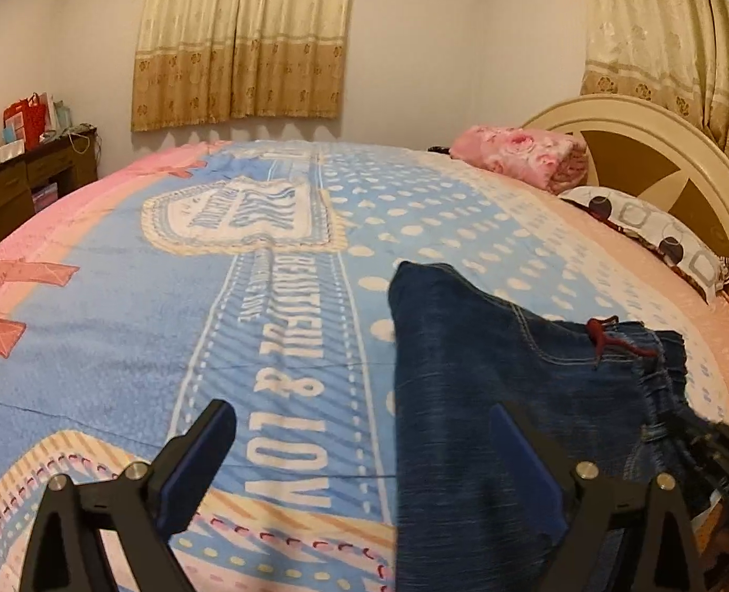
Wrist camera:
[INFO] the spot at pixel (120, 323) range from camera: 8.6 inches
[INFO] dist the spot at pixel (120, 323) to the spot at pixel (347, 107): 87.6 inches
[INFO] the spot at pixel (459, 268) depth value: 14.4 inches
